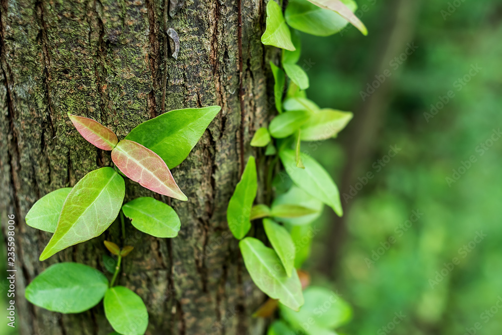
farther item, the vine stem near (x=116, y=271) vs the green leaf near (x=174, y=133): The vine stem.
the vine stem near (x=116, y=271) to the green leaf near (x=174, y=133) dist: 0.09 meters.
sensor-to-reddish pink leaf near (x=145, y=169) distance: 0.22 meters.
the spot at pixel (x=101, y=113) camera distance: 0.23 meters.
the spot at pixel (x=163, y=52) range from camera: 0.23 meters.
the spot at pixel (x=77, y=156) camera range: 0.24 meters.
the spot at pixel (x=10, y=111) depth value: 0.24 meters.
